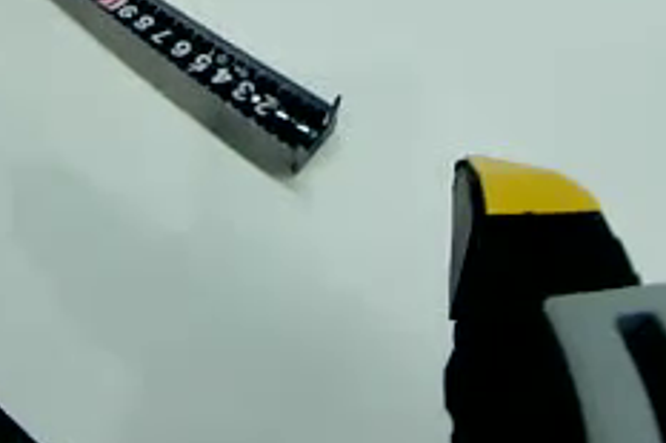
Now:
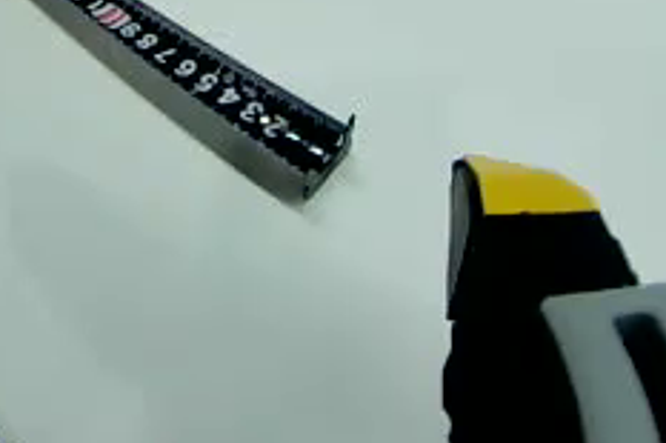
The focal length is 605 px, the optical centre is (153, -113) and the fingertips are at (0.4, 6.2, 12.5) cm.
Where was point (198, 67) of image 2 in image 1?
[193, 48]
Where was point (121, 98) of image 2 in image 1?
[117, 76]
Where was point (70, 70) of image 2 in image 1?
[67, 48]
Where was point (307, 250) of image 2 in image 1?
[295, 226]
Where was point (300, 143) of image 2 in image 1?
[288, 121]
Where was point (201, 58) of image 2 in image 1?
[196, 40]
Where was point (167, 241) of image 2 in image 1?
[162, 213]
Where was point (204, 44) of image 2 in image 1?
[198, 26]
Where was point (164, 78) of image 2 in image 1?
[160, 58]
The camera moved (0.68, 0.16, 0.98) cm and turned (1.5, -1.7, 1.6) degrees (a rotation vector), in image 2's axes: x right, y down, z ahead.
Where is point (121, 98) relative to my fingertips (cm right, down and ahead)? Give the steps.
Same point in image 1: (117, 76)
Lens distortion: small
With the camera's turn undone = (117, 76) rotated by (-1.5, 1.7, -1.6) degrees = (140, 94)
Shift in x = 140 − 121 = 19 px
Pixels from centre = 140 − 153 = -13 px
Depth = (focal length × move right − pixels from centre × move ahead) ÷ shift = (605 × 0.68 − (-13) × 0.98) ÷ 19 = (411.4 − (-12.74)) ÷ 19 = 424.14 ÷ 19 = 22.3 cm
Right of the camera ≈ -1.3 cm
Down from the camera ≈ 8.1 cm
Offset = (right, down, depth) − fingertips = (-1.3, 8.1, 22.3) − (0.4, 6.2, 12.5) = (-1.7, 1.9, 9.8) cm
Between the fingers? no
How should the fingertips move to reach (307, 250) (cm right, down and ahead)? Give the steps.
Same point in image 1: (295, 226)
Lens distortion: too large to triangulate
Estimated depth ≈ 15.7 cm
Right of the camera ≈ 4.7 cm
Down from the camera ≈ 11.1 cm
Offset = (right, down, depth) − fingertips = (4.7, 11.1, 15.7) − (0.4, 6.2, 12.5) = (4.3, 4.9, 3.2) cm
Between the fingers? no
